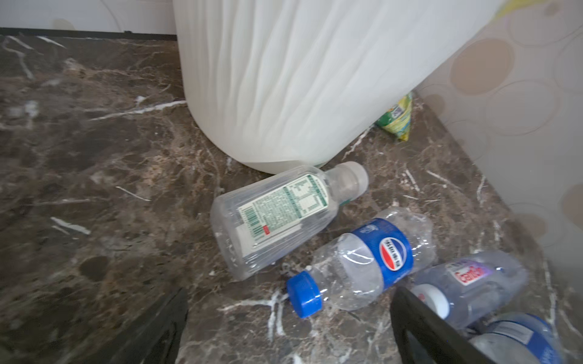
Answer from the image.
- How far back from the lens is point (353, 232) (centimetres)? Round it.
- 19 cm.
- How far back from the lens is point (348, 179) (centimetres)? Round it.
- 20 cm.
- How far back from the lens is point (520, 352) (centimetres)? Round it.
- 20 cm.
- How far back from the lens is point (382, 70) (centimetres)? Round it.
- 12 cm.
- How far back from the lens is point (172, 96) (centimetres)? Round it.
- 23 cm.
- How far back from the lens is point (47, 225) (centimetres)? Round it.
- 14 cm.
